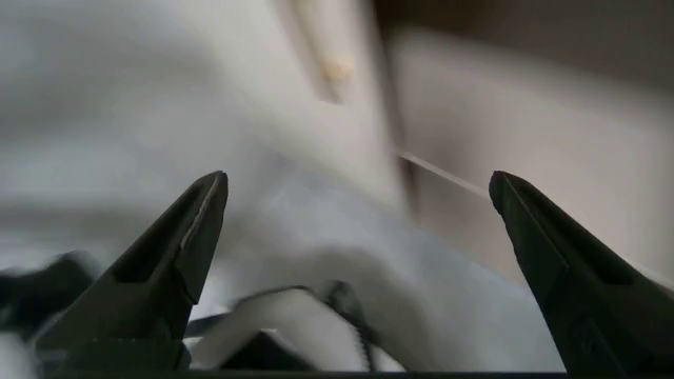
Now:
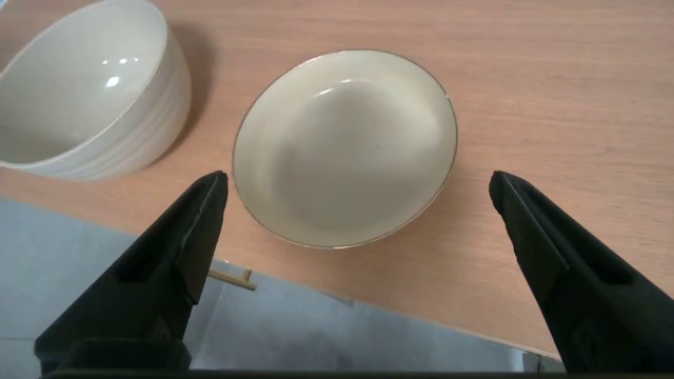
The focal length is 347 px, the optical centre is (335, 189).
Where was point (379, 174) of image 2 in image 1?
out of view
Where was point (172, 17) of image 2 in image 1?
out of view
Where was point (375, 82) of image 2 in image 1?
out of view
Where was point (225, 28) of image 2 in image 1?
out of view
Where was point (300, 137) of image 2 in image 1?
out of view
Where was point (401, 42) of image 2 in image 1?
out of view
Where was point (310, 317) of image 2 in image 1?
[361, 230]
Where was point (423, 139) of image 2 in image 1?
out of view
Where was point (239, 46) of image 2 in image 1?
out of view
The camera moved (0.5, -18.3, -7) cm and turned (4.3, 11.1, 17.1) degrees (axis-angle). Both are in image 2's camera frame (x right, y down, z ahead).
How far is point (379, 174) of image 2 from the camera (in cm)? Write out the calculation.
Same point in image 1: out of view, so can't triangulate
Depth by eye ≈ 22.9 cm
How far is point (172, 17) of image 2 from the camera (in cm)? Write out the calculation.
Same point in image 1: out of view, so can't triangulate
Depth by eye ≈ 36.6 cm
